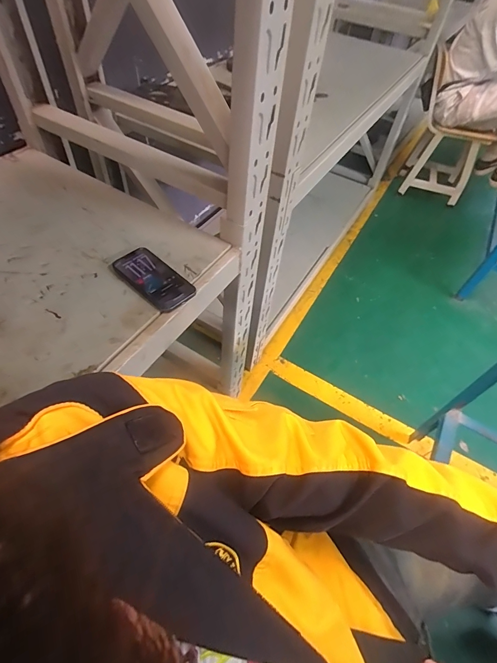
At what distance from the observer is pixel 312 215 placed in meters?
1.72

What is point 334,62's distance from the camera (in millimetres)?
1334

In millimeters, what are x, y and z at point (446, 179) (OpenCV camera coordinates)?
(1190, -912, 2037)

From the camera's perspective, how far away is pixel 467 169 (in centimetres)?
195.8

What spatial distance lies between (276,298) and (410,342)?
2.051ft

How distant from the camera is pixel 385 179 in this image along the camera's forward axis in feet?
7.15

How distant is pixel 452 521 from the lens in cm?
32.5

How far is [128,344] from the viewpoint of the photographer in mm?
498

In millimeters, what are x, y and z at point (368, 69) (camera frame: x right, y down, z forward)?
(528, -1152, 1489)

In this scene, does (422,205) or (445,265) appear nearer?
(445,265)

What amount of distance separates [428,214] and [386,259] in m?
0.64

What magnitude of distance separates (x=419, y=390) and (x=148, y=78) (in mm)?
1460

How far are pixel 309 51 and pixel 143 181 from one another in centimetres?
62.8

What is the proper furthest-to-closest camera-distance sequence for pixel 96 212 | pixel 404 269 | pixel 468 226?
1. pixel 468 226
2. pixel 404 269
3. pixel 96 212

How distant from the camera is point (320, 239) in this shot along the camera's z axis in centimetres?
164.3

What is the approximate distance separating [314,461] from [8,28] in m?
1.02

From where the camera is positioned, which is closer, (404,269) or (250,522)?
(250,522)

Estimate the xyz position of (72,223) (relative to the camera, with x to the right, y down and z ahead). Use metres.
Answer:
(-0.340, -0.209, 0.653)

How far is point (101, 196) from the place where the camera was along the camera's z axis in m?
0.72

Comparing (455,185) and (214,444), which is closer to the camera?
(214,444)

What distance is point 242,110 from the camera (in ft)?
1.51

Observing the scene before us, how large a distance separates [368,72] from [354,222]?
65.1 centimetres

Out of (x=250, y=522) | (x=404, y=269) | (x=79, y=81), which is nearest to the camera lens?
(x=250, y=522)
